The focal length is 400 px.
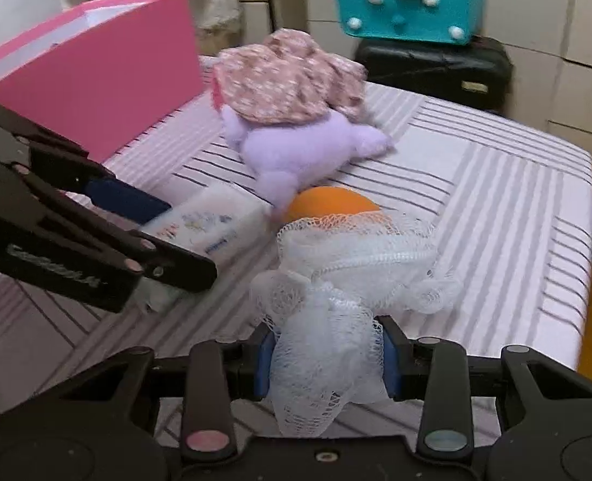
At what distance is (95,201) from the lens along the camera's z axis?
0.21 metres

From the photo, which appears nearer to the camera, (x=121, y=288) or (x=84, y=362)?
(x=121, y=288)

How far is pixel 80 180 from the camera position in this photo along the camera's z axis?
198mm

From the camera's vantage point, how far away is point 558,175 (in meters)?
0.24

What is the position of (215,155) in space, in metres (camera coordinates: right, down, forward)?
(-0.061, -0.064, 0.295)

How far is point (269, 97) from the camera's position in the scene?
24.1 centimetres

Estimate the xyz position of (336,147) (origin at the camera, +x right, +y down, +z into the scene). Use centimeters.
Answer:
(2.4, -5.6, 24.0)

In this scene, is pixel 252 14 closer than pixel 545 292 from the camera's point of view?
No

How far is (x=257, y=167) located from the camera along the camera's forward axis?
0.790ft

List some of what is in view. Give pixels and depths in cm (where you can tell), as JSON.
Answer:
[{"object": "white mesh bath sponge", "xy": [348, 270]}, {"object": "pack", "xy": [212, 221], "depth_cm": 21.3}]

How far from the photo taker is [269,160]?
23.5 centimetres

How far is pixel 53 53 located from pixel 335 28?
0.93m

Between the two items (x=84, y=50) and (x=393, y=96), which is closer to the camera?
(x=84, y=50)

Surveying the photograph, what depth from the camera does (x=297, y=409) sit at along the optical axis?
0.11 m

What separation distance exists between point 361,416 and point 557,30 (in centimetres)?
100.4

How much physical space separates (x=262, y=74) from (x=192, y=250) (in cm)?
12.4

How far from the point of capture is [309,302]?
12.2 cm

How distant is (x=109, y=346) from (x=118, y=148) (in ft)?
0.64
